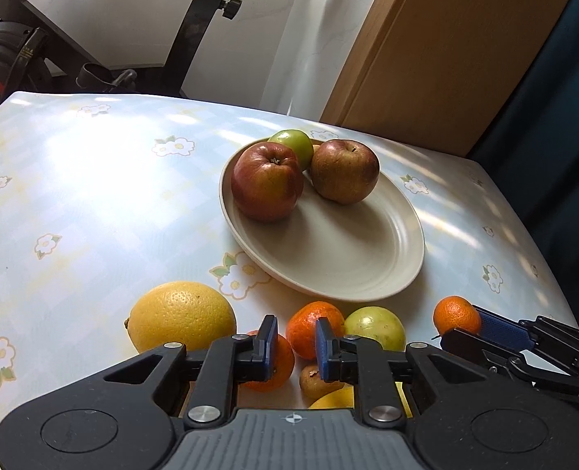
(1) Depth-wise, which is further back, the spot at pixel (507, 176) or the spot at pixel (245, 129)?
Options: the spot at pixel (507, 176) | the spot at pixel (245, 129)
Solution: the spot at pixel (507, 176)
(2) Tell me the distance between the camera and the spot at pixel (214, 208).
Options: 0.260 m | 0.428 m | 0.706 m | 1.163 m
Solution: 0.260 m
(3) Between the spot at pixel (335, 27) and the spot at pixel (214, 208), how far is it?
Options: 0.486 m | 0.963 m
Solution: 0.486 m
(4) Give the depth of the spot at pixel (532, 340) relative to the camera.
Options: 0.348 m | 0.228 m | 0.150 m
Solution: 0.150 m
